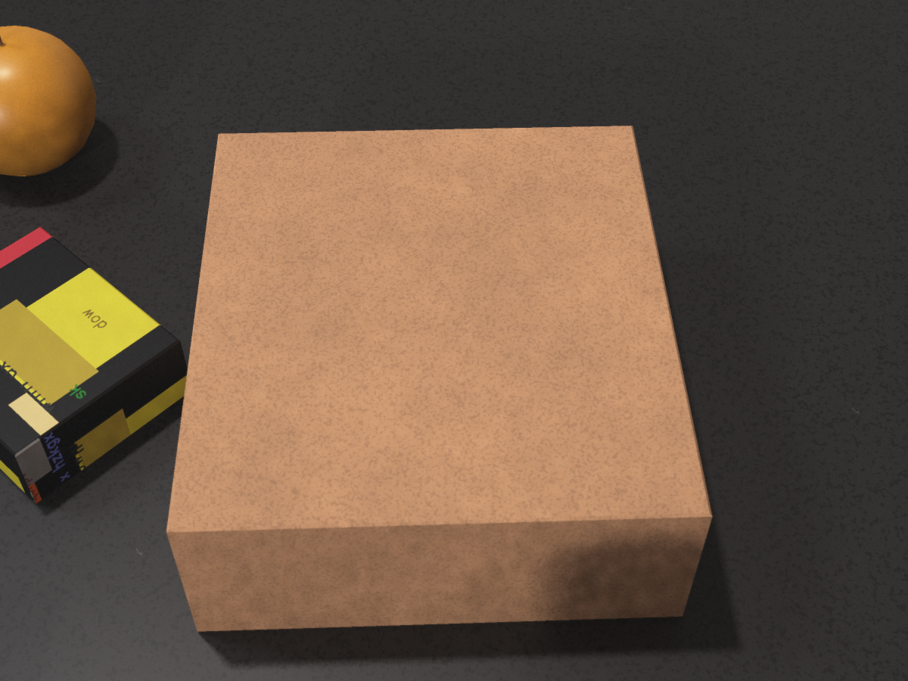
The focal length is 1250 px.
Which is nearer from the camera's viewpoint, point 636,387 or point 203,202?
point 636,387

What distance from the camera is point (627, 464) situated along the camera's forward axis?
36.5cm

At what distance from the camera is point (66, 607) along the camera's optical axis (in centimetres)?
40.0

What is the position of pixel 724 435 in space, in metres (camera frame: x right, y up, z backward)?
(0.097, -0.034, -0.447)

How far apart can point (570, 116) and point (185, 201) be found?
0.174 metres

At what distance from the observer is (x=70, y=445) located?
0.422m

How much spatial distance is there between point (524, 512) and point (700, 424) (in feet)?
0.391

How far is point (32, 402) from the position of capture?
418 mm

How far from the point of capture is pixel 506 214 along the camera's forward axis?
1.423 ft

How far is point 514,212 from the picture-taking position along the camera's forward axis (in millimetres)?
435

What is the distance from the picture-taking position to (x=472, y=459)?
0.366m

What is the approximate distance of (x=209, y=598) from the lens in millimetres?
379

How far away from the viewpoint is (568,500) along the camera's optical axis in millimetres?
357

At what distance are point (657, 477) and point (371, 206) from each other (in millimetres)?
143

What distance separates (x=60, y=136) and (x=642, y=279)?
0.248 metres

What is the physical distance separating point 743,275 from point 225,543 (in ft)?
0.804

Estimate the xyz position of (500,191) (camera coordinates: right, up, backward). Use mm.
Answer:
(16, 52, -441)

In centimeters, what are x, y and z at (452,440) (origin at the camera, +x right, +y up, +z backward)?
(0.0, -3.0, -37.1)

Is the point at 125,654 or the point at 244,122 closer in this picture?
the point at 125,654

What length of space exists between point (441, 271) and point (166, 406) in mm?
116

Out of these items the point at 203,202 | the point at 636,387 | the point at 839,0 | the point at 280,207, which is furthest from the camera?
the point at 839,0

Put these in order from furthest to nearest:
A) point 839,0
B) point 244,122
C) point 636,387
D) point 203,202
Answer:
point 839,0
point 244,122
point 203,202
point 636,387
